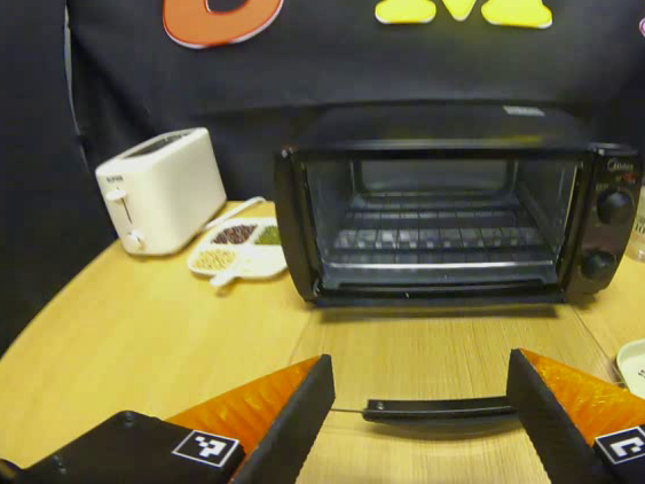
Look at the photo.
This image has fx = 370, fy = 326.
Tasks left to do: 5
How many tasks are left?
There are 5 tasks left to do.
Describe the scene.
A black toaster oven stands on a pale wooden table in front of a dark cloth backdrop with colourful shapes on it. To its left are a white slot toaster and a white divided dish holding what look like beans or grains. Two gripper fingers with orange inner pads reach in from the bottom of the view.
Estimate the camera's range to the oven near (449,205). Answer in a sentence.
The oven near (449,205) lies at roughly 47.1 cm from the camera.
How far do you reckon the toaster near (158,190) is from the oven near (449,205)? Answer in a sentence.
The distance separating the toaster near (158,190) and the oven near (449,205) is roughly 40.2 cm.
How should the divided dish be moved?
Keep it level to avoid spilling.
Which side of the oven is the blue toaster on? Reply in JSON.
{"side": "left", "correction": "the toaster is white, not blue"}
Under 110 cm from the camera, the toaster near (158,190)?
yes
